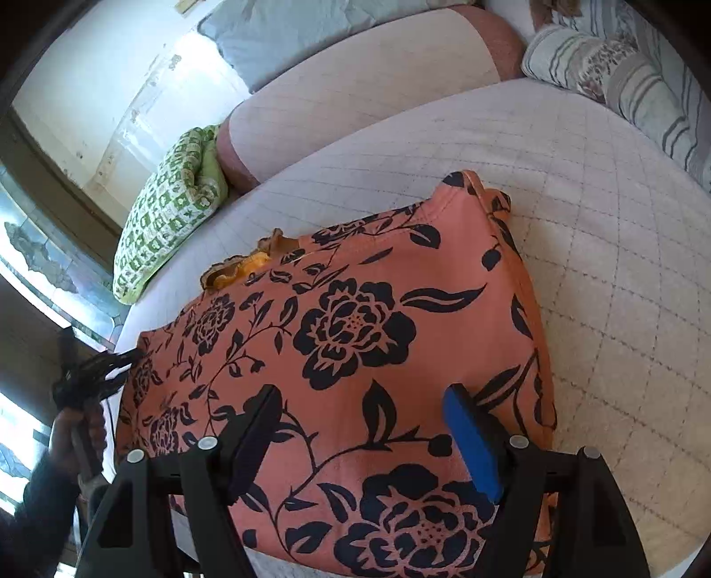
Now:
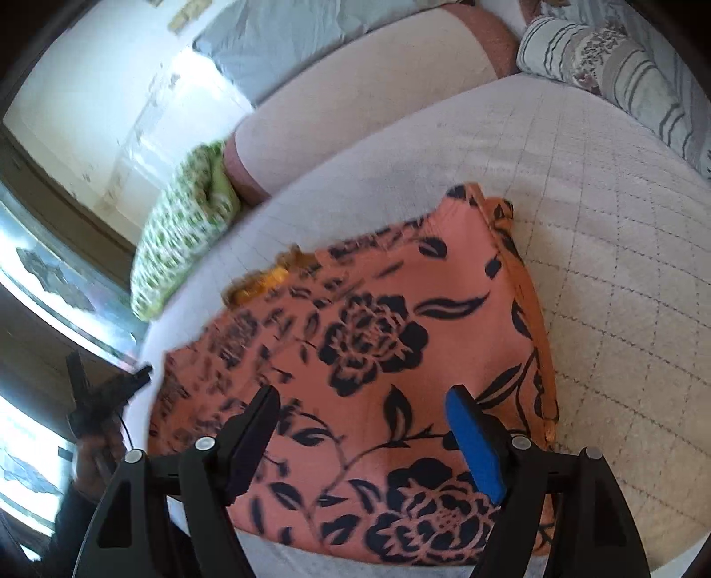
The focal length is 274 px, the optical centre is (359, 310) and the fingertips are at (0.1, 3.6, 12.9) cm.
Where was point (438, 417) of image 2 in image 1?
[426, 418]
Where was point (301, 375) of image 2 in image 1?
[274, 364]
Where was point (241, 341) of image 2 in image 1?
[216, 326]
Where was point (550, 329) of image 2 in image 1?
[547, 328]
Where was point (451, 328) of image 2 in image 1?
[441, 321]
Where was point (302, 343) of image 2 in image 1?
[278, 329]
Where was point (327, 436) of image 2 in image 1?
[298, 432]
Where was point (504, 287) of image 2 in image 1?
[503, 281]
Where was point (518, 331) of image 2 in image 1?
[518, 328]
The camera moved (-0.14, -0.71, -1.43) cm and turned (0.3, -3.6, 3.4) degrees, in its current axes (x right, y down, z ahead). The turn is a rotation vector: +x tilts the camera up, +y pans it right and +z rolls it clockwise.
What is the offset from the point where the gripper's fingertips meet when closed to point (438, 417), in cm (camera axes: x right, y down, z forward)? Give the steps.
Match in image 1: (426, 418)
Lens distortion: too large to triangulate
Depth ≈ 11.9 cm
Right of the camera ≈ 3.8 cm
Down from the camera ≈ 5.1 cm
From the fingertips = (right, down, depth) - fingertips = (3.8, 5.1, 11.9) - (0.1, 3.6, 12.9) = (3.7, 1.5, -1.0) cm
Would closing now pinch that exact spot? maybe
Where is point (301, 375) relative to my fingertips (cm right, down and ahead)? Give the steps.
Match in image 1: (274, 364)
Lens distortion: small
Corrected for the turn = (274, 364) rotated by (-0.3, 3.6, -3.4) degrees = (296, 369)
Parallax in y = 369 - 375 = -6 px, too small to triangulate
Depth ≈ 17.2 cm
Right of the camera ≈ -3.8 cm
Down from the camera ≈ 4.3 cm
From the fingertips = (right, down, depth) - fingertips = (-3.8, 4.3, 17.2) - (0.1, 3.6, 12.9) = (-3.9, 0.7, 4.3) cm
Would closing now pinch that exact spot? no
